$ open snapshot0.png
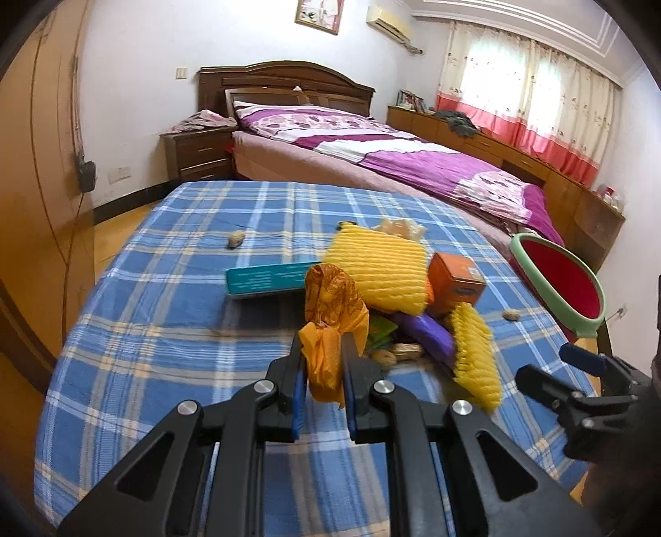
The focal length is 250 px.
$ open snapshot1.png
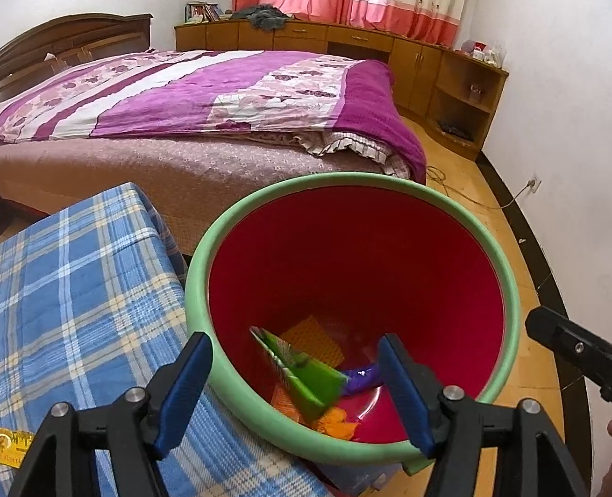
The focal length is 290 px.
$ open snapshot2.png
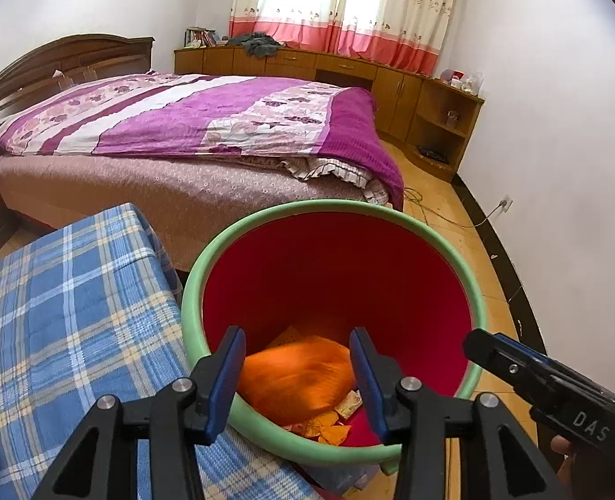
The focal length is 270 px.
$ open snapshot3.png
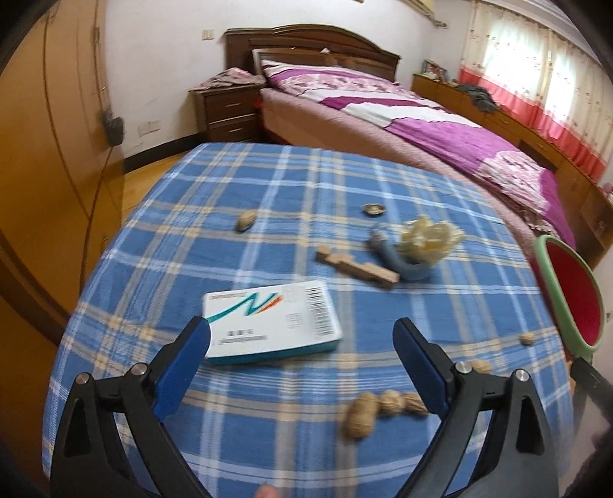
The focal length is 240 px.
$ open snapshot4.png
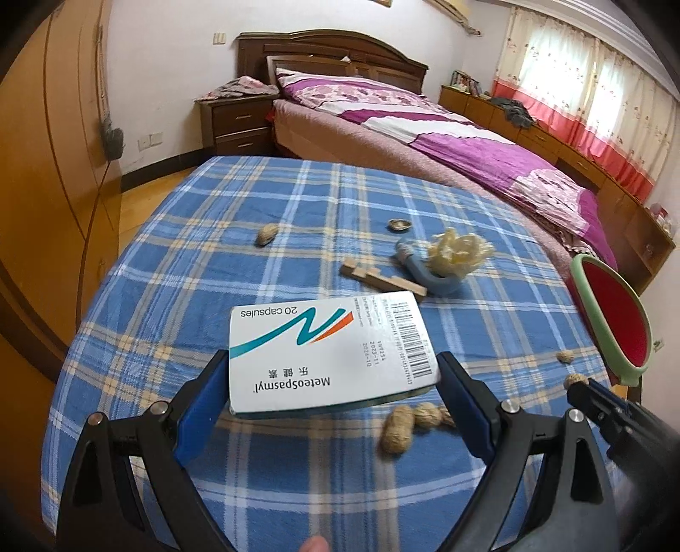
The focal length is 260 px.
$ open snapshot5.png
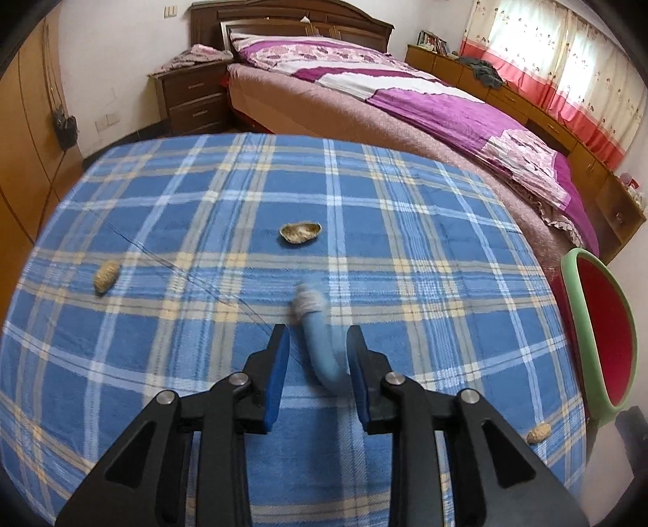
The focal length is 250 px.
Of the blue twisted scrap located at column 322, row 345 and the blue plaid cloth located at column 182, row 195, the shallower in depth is the blue twisted scrap.
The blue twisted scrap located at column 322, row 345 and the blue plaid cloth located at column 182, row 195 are 0.17 m apart.
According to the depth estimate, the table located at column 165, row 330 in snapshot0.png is 0.17 m from the camera.
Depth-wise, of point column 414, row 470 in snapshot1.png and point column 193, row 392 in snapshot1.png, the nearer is point column 193, row 392 in snapshot1.png.
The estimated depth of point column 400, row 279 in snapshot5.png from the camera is 0.17 m.
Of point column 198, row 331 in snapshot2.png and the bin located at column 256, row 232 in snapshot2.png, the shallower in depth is point column 198, row 331 in snapshot2.png.
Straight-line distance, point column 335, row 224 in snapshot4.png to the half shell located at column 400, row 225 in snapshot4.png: 0.08 m.
